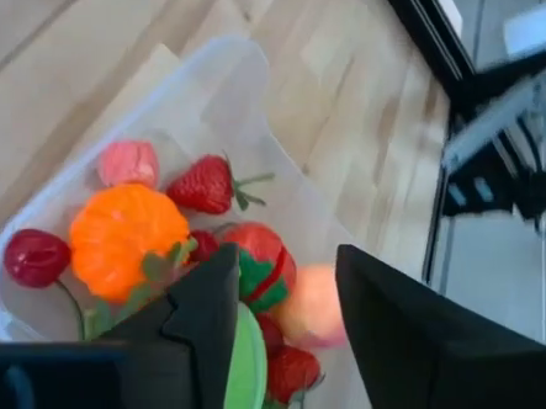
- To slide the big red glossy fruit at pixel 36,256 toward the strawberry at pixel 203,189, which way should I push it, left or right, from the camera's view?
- right
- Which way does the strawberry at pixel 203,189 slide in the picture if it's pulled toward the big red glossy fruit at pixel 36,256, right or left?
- left
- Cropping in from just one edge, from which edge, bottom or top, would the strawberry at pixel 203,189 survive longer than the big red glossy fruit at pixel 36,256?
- bottom
